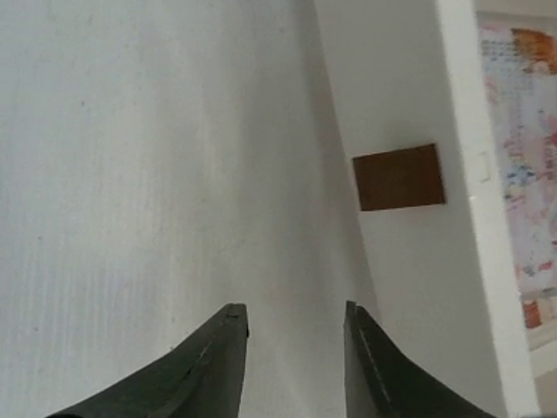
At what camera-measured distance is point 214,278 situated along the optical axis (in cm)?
29.6

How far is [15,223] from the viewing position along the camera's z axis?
0.265m

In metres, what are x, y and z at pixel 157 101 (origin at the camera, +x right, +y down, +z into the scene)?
(-0.058, -0.052, 0.291)

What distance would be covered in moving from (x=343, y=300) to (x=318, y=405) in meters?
0.060

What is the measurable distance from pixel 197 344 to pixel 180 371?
1.5 centimetres

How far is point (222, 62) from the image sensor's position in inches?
11.98

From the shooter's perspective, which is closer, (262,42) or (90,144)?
(90,144)

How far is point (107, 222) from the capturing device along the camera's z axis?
0.916ft

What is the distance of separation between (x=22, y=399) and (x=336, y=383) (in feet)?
0.520

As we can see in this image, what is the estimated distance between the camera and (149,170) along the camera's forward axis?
288 mm

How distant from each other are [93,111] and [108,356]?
11.5 centimetres

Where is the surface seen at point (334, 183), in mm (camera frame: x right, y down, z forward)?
(32, -14, 324)

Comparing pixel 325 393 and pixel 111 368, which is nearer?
pixel 111 368

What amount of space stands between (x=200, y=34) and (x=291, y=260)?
125 millimetres

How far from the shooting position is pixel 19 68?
27.0cm

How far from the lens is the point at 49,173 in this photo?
0.271m

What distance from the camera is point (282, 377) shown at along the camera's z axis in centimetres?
30.6

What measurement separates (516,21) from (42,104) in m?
0.214

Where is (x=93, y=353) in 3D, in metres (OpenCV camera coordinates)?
(-0.086, 0.068, 0.273)

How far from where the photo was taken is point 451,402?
8.2cm

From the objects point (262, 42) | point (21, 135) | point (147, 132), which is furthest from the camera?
point (262, 42)

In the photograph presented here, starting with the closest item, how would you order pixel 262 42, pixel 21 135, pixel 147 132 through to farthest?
pixel 21 135, pixel 147 132, pixel 262 42
